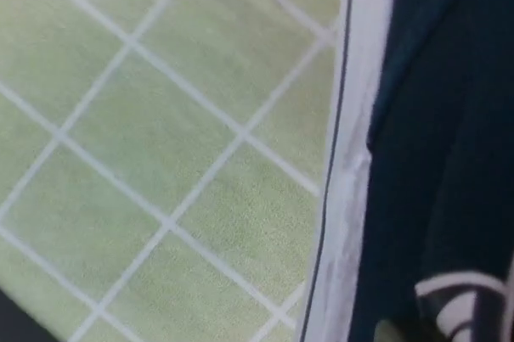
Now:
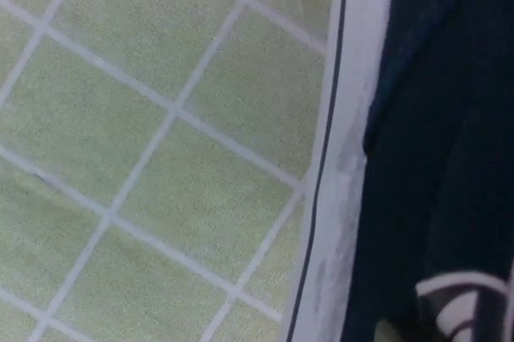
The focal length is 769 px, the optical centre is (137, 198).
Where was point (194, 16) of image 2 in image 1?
out of view
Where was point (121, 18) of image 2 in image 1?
out of view
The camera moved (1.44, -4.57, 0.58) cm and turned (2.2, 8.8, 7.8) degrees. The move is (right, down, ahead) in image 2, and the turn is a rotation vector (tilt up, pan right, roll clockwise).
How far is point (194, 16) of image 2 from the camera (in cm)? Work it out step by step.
Same point in image 1: out of view, so can't triangulate
Estimated depth ≈ 23.9 cm
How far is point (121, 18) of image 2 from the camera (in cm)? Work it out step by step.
Same point in image 1: out of view, so can't triangulate
Estimated depth ≈ 23.9 cm
